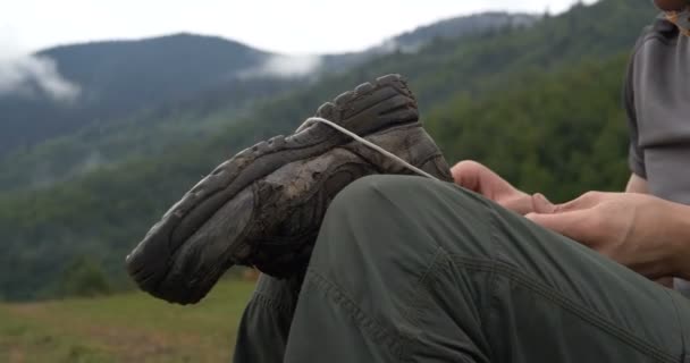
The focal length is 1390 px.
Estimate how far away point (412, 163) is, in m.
1.298
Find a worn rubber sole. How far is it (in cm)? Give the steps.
Pixel: (258, 166)
Endpoints: (128, 266), (403, 79)
Apparent size = sqrt((403 - 128)**2 + (266 - 79)**2) = 333 px
Actual size ~ 28.9 cm
Depth = focal length * actual size / apparent size = 1390 * 28.9 / 333 = 120.6 cm
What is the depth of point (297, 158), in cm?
124.4
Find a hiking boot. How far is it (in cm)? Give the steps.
Pixel: (282, 193)
Endpoints: (139, 284), (415, 109)
Apparent size = sqrt((415 - 139)**2 + (284 - 109)**2) = 327 px
Actual size ~ 28.5 cm
Depth = focal length * actual size / apparent size = 1390 * 28.5 / 327 = 121.1 cm
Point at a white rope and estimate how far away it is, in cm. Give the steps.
Pixel: (371, 145)
Endpoints: (310, 117), (437, 179)
Apparent size = sqrt((437 - 310)**2 + (179 - 117)**2) = 141 px
Actual size ~ 13.0 cm
Depth = focal length * actual size / apparent size = 1390 * 13.0 / 141 = 128.2 cm
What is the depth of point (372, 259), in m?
1.015
